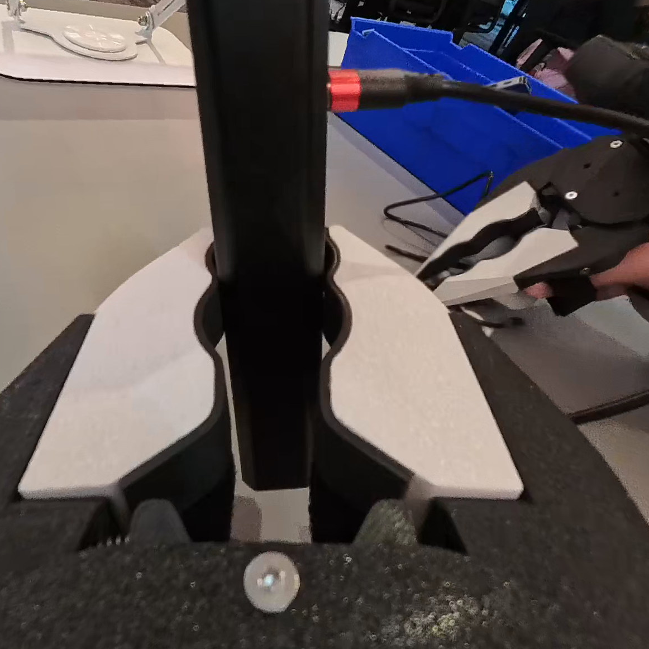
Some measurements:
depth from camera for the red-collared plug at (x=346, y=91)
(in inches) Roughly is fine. 3 inches
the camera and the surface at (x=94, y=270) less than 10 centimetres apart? No
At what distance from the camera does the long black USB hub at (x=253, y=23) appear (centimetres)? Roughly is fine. 7 centimetres
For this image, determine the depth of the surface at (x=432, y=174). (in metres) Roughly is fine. 0.47 metres
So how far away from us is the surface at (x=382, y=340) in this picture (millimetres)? 89 millimetres
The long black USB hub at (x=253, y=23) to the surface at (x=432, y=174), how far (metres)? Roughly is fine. 0.43 metres
